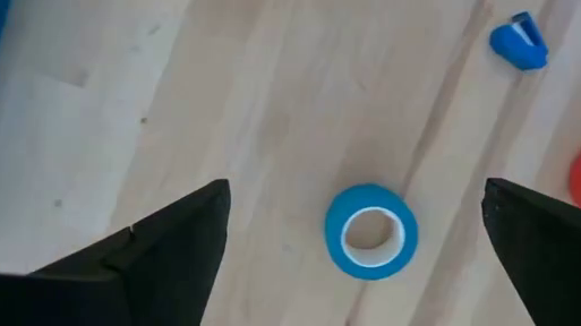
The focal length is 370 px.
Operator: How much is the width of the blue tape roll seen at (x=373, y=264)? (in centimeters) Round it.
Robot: 6cm.
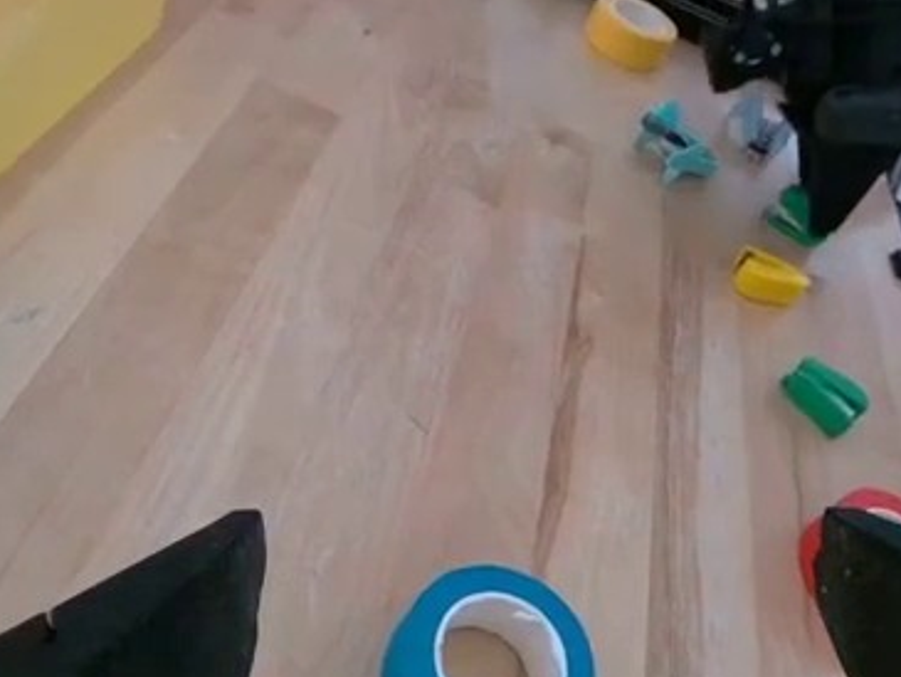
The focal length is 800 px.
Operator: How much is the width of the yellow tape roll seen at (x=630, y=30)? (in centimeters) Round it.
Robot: 6cm.
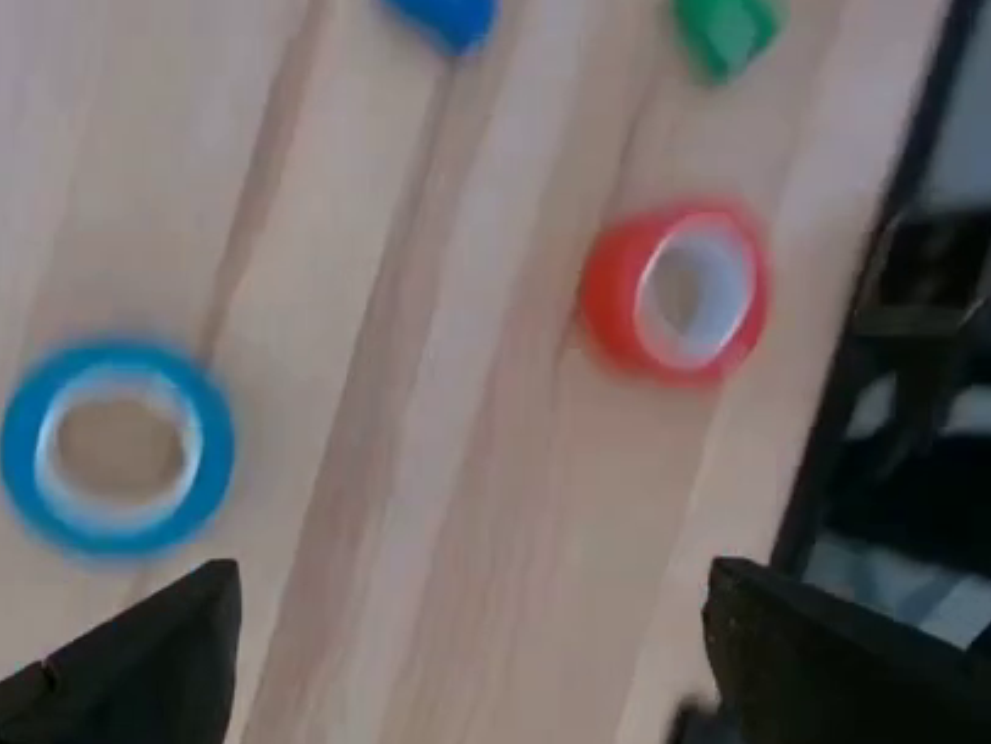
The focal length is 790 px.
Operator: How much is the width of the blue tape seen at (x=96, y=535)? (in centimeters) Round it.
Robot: 6cm.
